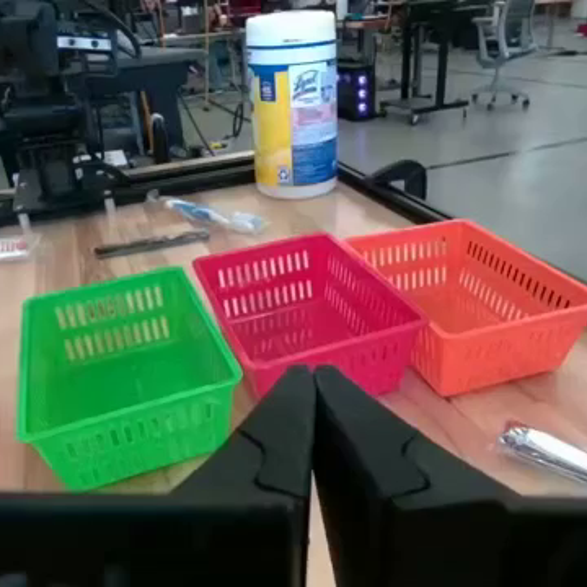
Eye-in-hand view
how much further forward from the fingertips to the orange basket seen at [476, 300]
300 mm
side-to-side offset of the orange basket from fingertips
Right by 161 mm
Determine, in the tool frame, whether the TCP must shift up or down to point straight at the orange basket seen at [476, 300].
Down
